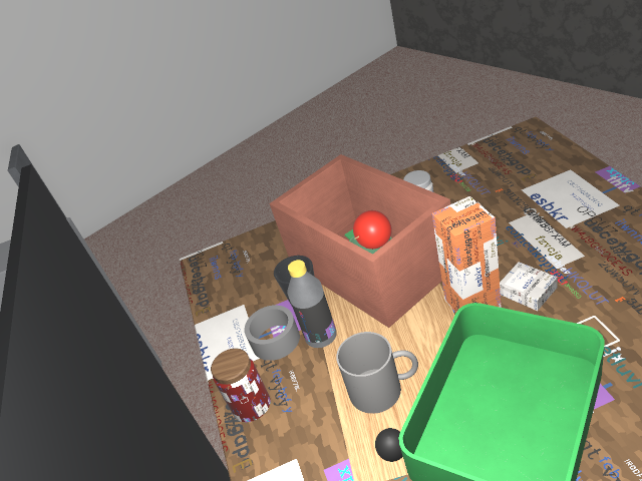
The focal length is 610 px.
Given 700 mm, is the box @ [528, 286] nearer the camera than that? Return a boolean.
False
So how far away from us is the bin @ [505, 399] in this picture? [mm]
958
Is the separation between the surface at [522, 351] and the camera under 500 mm? Return a boolean.
False
Say the depth of the mug @ [367, 360]. [mm]
1044
